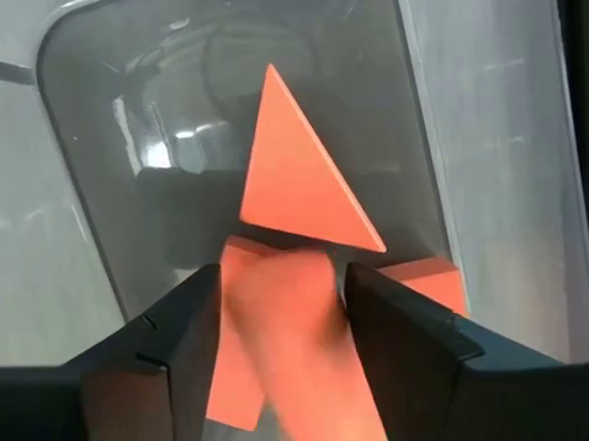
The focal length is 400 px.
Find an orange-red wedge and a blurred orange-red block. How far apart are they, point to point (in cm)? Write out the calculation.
Orange-red wedge: pixel (295, 169), depth ≈ 10.6 cm
Blurred orange-red block: pixel (288, 356), depth ≈ 10.8 cm
Offset in the image plane ≈ 5.0 cm
Depth offset = 10.8 - 10.6 = 0.2 cm
Distance = √(offset in the image plane² + depth offset²) = √(5.0² + 0.2²) = 5.0 cm
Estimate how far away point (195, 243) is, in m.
0.146
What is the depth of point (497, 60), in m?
0.130
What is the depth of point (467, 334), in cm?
6.8
